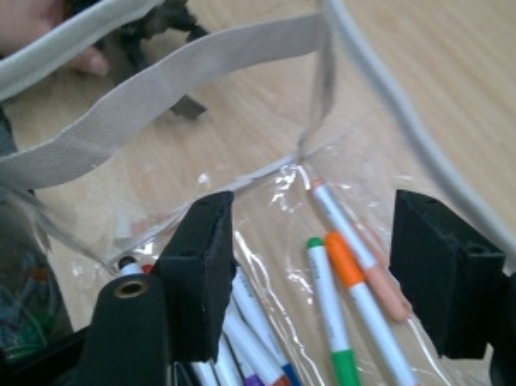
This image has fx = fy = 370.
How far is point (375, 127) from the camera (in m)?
0.369
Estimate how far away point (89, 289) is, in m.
0.293
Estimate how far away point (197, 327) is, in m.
0.073
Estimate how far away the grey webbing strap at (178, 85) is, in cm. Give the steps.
Physical span ≈ 16.7 cm
Edge pixels: (0, 181), (313, 13)
Span in pixels = √((313 - 0)² + (181 - 13)²) = 355 px
Distance from the camera = focal length · physical span / span in pixels = 370 · 16.7 / 355 = 17.4 cm
